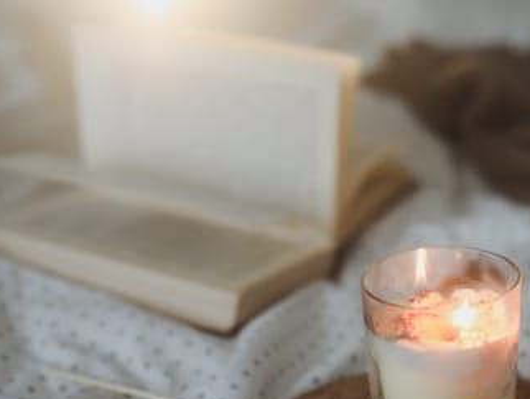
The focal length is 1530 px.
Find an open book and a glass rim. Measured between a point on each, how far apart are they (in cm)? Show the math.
Open book: pixel (199, 173), depth ≈ 101.1 cm
Glass rim: pixel (438, 248), depth ≈ 77.2 cm
Difference in the image plane ≈ 16.1 cm
Depth difference = 101.1 - 77.2 = 23.9 cm
Straight-line distance = √(difference in the image plane² + depth difference²) = √(16.1² + 23.9²) = 28.8 cm
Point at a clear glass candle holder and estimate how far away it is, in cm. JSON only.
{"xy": [443, 358], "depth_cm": 71.0}
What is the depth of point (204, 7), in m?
1.181
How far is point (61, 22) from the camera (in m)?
1.089
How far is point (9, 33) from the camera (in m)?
1.051
